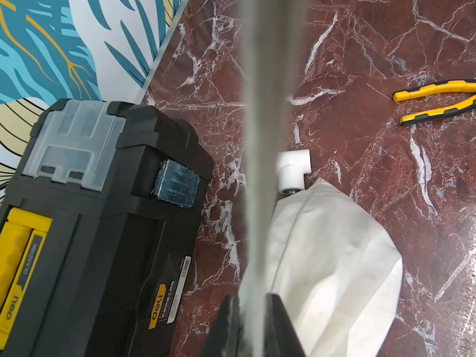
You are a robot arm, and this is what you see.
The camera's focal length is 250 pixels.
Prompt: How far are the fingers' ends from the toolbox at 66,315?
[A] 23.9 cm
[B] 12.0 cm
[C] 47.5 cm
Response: A

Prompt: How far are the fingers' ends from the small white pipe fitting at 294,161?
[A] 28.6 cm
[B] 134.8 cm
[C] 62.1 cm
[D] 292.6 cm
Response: A

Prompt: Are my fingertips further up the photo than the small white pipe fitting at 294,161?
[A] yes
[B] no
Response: B

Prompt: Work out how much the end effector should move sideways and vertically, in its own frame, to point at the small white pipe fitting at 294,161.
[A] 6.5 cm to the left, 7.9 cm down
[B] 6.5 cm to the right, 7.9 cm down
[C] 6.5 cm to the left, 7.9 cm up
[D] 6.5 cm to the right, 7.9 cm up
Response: B

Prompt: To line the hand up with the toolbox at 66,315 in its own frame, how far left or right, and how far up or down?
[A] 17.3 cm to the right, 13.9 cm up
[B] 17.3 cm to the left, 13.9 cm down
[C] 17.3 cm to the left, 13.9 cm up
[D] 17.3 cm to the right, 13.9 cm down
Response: B

